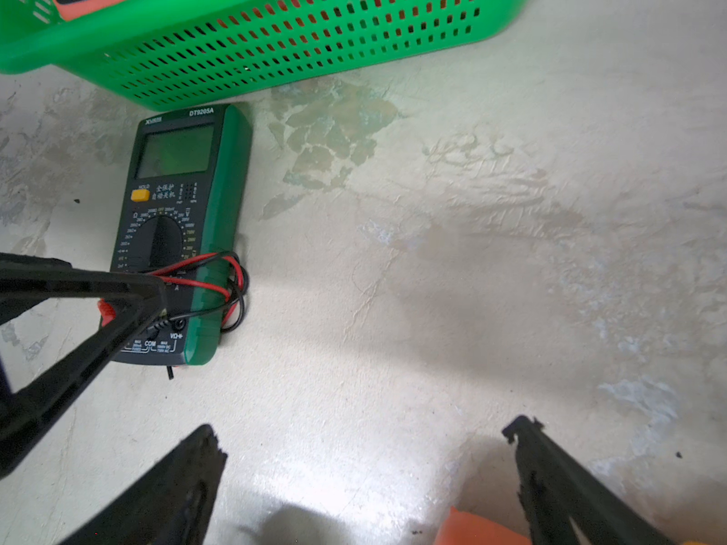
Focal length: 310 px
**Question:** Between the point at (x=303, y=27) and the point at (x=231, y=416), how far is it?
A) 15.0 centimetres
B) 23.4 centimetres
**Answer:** B)

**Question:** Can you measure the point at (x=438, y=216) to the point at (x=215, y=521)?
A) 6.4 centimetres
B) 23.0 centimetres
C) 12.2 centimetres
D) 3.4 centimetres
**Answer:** B)

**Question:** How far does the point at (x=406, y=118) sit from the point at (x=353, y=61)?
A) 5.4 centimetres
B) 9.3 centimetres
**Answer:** A)

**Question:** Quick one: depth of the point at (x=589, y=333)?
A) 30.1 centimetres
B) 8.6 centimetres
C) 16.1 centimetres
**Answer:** C)

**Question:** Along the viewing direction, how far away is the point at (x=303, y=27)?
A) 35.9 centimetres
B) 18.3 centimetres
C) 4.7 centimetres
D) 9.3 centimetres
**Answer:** B)

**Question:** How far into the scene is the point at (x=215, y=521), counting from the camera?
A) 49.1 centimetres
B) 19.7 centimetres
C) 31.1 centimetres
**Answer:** B)

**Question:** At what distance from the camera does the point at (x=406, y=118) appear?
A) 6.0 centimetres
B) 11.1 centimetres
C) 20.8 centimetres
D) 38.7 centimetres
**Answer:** C)

